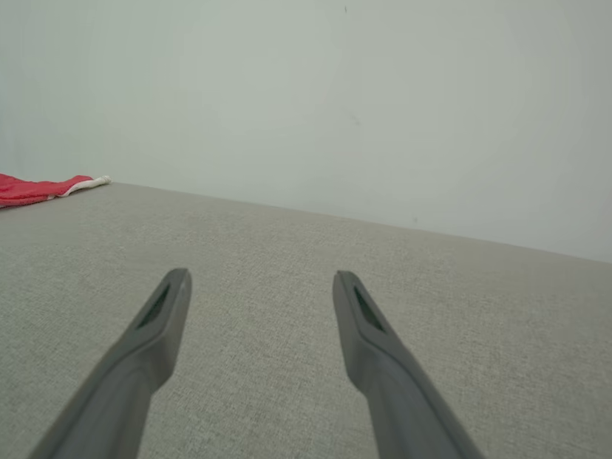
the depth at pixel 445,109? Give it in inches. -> 22.7 inches
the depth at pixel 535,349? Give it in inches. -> 9.9 inches
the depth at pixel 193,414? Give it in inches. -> 8.2 inches
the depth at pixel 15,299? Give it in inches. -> 11.4 inches
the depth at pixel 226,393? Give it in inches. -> 8.7 inches
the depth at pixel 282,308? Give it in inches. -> 11.2 inches
